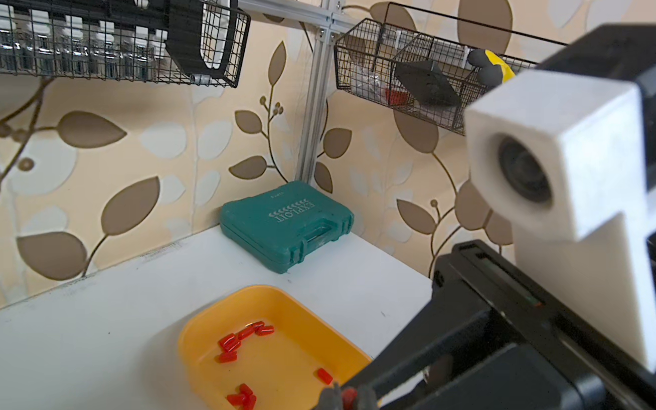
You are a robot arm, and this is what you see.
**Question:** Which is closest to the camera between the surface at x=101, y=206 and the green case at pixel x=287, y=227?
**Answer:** The surface at x=101, y=206

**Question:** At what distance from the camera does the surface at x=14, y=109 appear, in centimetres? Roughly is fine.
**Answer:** About 43 cm

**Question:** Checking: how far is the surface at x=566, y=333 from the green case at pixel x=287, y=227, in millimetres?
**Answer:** About 586 mm

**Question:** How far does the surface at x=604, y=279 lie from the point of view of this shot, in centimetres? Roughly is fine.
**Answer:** About 9 cm

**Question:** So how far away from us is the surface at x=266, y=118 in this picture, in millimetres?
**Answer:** About 760 mm

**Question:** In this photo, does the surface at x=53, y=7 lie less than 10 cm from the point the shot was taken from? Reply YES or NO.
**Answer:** NO

